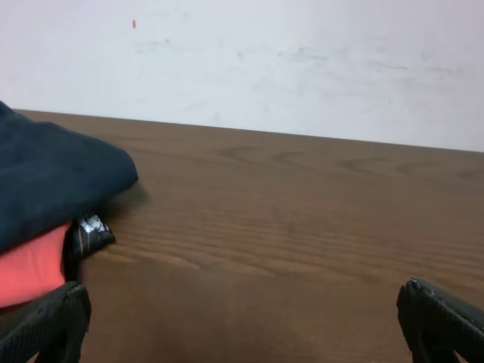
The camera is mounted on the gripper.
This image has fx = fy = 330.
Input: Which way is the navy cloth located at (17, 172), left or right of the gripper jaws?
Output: Left.
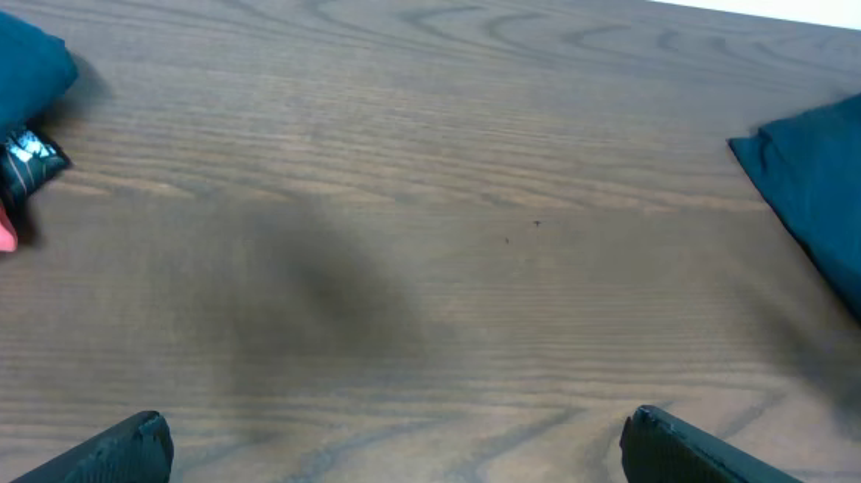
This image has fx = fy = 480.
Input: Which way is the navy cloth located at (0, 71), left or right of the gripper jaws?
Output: Left.
